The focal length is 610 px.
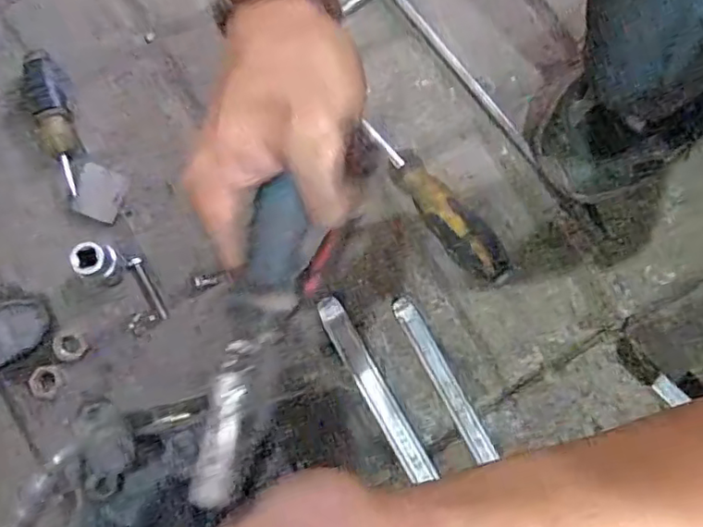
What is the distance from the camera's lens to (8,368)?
1.612ft

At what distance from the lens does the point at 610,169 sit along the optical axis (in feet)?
1.590

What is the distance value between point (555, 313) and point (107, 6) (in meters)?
0.482

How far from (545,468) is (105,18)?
0.525 meters

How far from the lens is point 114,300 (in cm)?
51.2

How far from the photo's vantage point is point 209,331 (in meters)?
0.508

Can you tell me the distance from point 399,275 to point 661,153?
23.4 centimetres

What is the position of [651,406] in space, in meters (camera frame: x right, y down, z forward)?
(0.241, 0.115, 0.478)

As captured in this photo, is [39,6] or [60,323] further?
[39,6]

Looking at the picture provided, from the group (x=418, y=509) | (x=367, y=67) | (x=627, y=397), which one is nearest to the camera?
(x=418, y=509)

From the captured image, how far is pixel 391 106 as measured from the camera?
0.539m

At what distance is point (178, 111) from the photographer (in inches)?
21.60

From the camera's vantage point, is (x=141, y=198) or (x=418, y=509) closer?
(x=418, y=509)

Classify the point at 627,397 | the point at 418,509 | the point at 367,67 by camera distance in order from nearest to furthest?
the point at 418,509
the point at 627,397
the point at 367,67

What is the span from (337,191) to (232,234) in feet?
0.150

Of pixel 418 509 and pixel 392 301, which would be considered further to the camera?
pixel 392 301

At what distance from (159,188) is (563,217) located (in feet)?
1.148

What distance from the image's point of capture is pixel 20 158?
54.2 cm

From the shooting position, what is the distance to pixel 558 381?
49.6 centimetres

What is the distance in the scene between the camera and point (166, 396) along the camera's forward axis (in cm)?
49.1

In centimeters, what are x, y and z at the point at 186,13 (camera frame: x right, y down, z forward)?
(-15.0, -22.8, 55.9)

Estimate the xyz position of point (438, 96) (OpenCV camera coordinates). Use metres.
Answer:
(0.079, -0.150, 0.543)

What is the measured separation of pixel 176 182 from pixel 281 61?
0.327 meters
